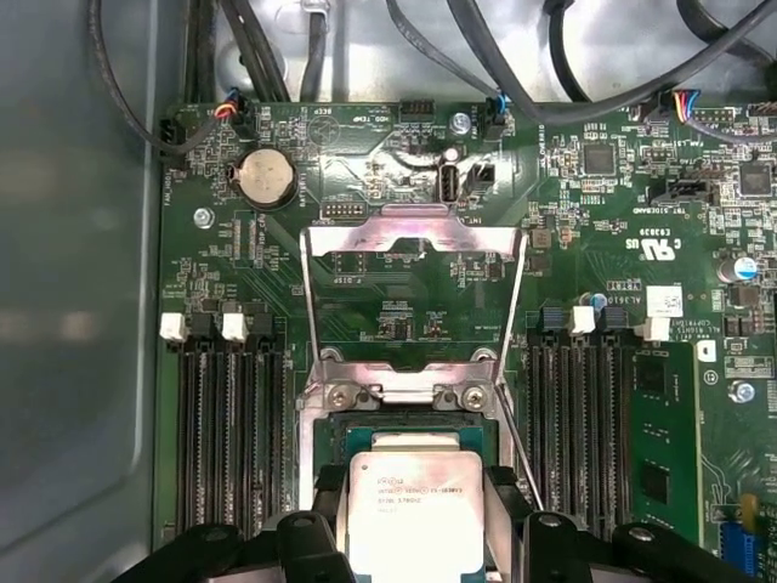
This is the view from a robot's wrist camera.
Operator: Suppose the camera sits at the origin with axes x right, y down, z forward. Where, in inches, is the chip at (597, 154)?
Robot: [3.1, -2.1, 7.0]
